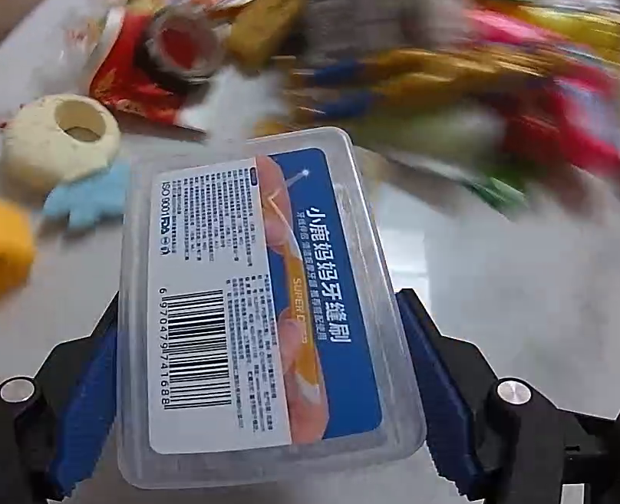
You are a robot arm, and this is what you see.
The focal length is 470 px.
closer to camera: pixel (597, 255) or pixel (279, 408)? pixel (279, 408)
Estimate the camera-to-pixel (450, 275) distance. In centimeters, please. ~22.0cm
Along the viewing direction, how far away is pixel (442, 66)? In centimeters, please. ~23.2cm
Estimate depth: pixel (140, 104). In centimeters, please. ~23.4cm
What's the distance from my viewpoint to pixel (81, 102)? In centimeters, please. ~21.9cm
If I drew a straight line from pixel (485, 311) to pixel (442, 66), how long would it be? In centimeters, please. ~12.8cm
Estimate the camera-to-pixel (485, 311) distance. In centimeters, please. ~21.1cm
